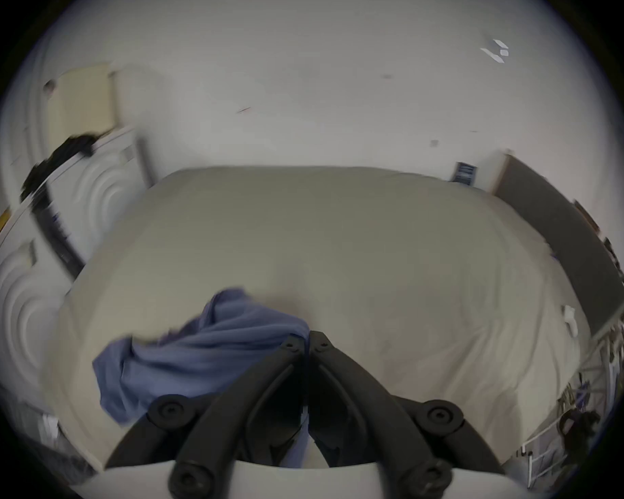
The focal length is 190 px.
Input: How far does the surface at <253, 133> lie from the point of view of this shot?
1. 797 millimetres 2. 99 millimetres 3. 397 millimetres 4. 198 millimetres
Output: 1
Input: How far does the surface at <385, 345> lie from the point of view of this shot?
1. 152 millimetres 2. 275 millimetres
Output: 2
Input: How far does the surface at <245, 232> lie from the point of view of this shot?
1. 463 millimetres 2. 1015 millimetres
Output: 1
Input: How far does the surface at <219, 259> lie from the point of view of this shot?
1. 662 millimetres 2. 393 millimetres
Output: 2
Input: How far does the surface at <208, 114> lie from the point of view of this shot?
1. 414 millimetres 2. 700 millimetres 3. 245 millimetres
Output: 2
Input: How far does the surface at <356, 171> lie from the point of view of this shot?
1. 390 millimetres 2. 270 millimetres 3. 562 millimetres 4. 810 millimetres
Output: 4
